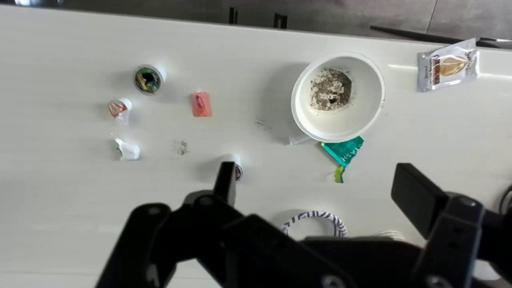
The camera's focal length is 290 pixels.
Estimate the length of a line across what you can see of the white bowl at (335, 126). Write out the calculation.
Physical size ≈ 15.3 cm
Edge pixels: (291, 110), (384, 86)
Apparent size = √((384 - 291)² + (110 - 86)²) = 96 px
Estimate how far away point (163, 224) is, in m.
0.100
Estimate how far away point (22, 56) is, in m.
0.490
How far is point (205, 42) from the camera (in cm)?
48.7
